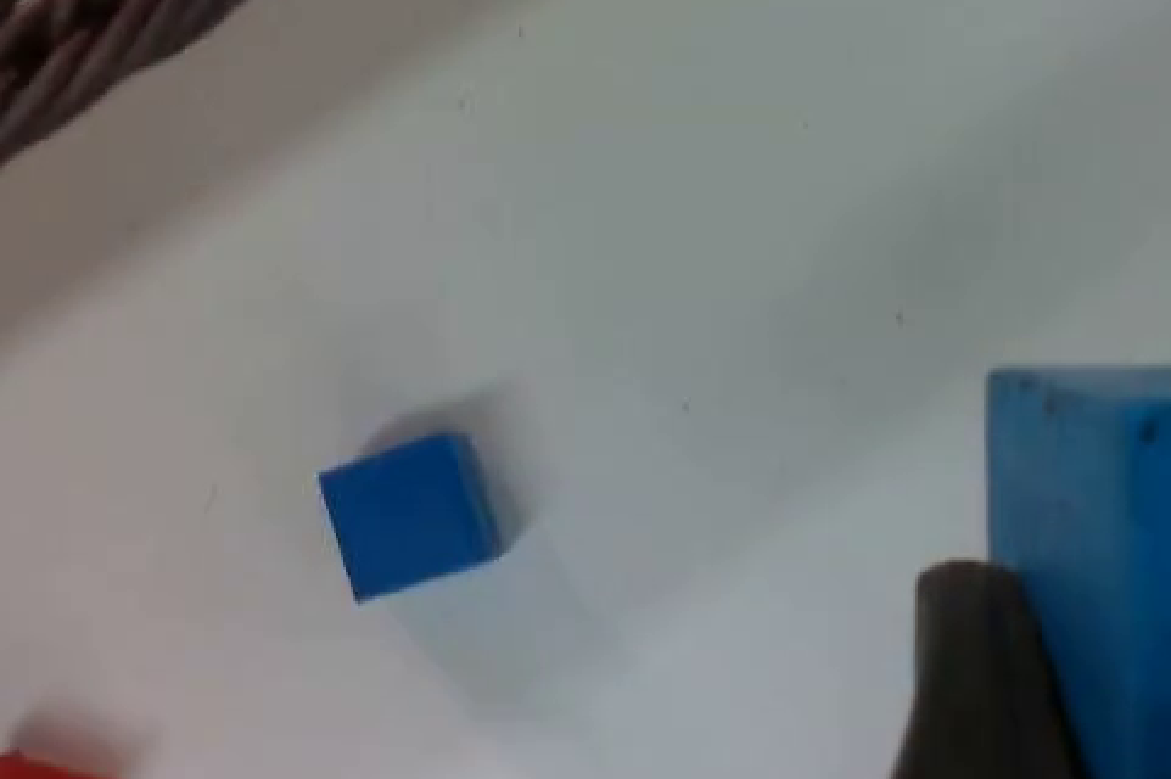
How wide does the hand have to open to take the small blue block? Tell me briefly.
Just about 1.3 inches.
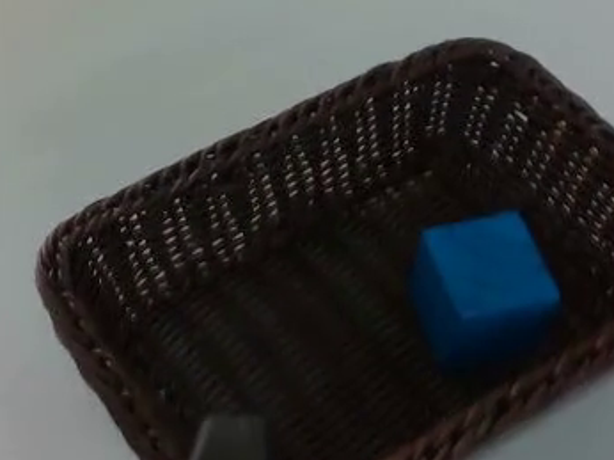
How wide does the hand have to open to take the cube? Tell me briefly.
Just about 2.7 inches.
